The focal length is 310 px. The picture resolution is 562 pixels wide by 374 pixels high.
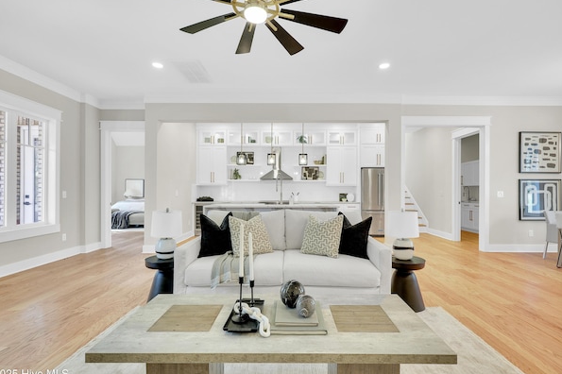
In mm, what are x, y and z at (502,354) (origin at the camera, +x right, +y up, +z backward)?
(1597, -1206, -2154)

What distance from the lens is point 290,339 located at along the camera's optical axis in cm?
144

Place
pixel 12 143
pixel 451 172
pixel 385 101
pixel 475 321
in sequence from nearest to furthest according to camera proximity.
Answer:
pixel 475 321
pixel 12 143
pixel 385 101
pixel 451 172

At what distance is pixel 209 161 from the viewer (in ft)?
25.7

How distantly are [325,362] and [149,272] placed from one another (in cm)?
361

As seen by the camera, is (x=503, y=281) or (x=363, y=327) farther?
(x=503, y=281)

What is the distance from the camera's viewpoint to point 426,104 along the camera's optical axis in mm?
5583

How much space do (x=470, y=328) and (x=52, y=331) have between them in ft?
11.5

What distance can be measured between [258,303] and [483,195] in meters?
5.57

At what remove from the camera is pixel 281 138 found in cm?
795

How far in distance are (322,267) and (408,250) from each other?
2.87ft

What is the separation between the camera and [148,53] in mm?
3947

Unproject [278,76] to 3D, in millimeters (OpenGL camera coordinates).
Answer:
(-40, 1684, -4707)

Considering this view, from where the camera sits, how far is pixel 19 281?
12.6 feet

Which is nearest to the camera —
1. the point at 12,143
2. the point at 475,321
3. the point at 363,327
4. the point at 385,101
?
the point at 363,327

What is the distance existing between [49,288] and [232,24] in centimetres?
364

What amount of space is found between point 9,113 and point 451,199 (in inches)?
321

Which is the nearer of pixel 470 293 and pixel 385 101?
pixel 470 293

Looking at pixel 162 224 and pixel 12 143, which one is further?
pixel 12 143

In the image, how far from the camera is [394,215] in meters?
2.94

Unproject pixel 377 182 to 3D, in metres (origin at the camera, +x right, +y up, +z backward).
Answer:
(2.39, 0.10, -7.54)

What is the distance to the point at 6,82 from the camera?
418cm

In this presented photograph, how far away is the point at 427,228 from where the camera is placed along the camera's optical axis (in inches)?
315
